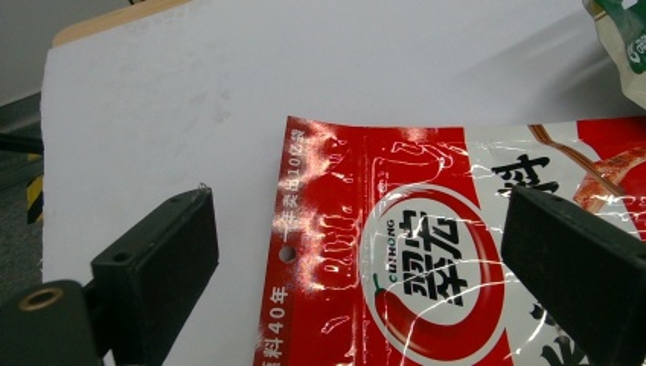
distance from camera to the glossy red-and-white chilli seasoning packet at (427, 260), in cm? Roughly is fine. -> Approximately 15 centimetres
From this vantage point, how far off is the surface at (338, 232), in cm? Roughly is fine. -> Approximately 16 centimetres
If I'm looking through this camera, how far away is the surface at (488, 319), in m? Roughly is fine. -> Approximately 0.13 metres
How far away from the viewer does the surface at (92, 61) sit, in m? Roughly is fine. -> Approximately 0.28 metres
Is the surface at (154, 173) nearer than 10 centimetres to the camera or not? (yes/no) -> No
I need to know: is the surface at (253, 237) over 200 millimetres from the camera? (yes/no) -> No
